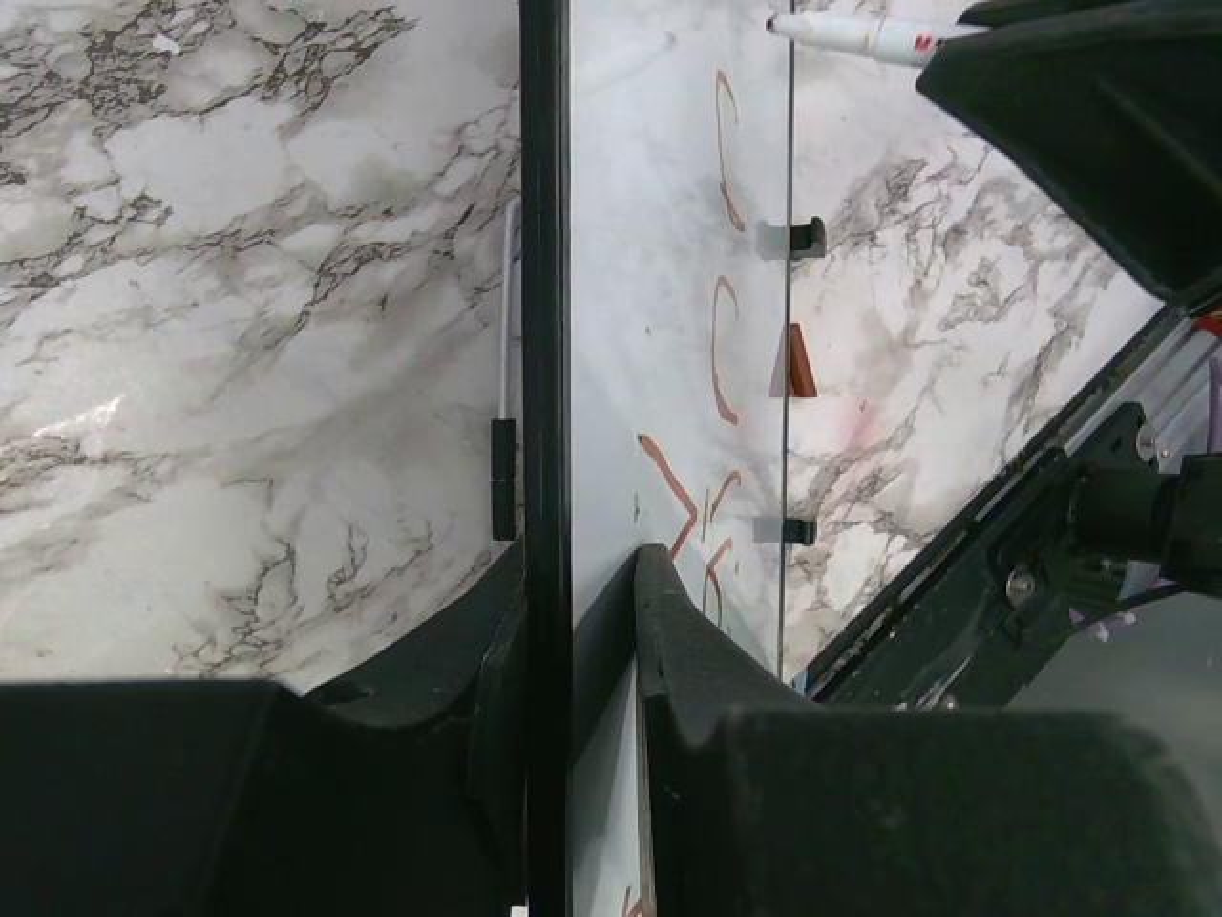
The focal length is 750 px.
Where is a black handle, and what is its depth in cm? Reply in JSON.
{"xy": [503, 428], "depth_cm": 32.7}
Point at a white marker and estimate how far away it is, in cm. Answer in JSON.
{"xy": [888, 39], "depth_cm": 18.0}
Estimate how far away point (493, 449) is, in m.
0.326
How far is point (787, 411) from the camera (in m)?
0.402
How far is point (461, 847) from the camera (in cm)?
7.8
